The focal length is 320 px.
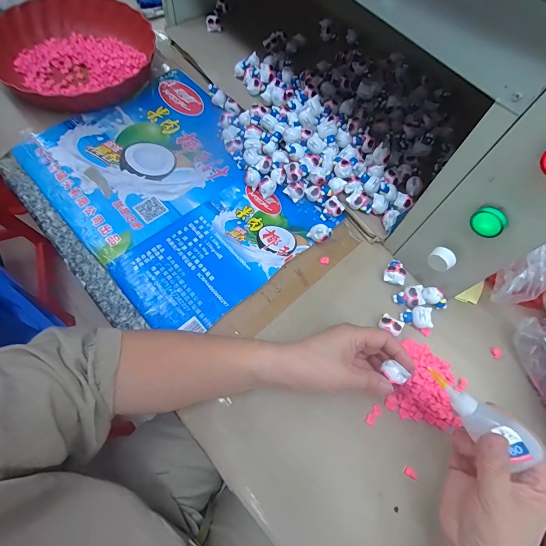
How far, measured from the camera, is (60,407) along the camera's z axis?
26.1 centimetres

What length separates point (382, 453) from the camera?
33.2 cm

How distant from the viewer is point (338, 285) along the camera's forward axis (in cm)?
41.0

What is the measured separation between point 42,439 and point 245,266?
0.839ft

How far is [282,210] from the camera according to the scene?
446 millimetres

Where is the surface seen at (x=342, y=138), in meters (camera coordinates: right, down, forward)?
(0.097, -0.189, 0.453)

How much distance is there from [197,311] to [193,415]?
0.113 m

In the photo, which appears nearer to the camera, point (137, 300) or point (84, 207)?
point (137, 300)

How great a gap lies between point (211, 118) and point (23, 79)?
0.300 meters

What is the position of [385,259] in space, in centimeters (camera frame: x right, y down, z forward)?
(15.0, -1.8, 43.1)

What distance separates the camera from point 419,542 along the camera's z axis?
30.1 centimetres

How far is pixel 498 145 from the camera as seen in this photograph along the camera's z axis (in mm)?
263

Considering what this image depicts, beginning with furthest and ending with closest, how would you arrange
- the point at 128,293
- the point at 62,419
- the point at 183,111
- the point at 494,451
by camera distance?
1. the point at 183,111
2. the point at 128,293
3. the point at 62,419
4. the point at 494,451

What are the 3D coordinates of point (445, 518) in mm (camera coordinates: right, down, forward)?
(145, 207, 272)

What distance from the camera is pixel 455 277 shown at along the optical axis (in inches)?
14.86

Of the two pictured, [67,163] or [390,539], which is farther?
[67,163]

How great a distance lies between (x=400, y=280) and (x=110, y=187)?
0.406m

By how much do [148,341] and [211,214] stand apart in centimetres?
19.3

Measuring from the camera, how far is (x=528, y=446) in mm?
242

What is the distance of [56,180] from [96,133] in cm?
9.7

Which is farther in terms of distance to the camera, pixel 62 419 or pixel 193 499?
pixel 193 499

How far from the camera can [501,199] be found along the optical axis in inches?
11.14

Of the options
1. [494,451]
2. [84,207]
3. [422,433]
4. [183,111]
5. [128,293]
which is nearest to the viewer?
[494,451]
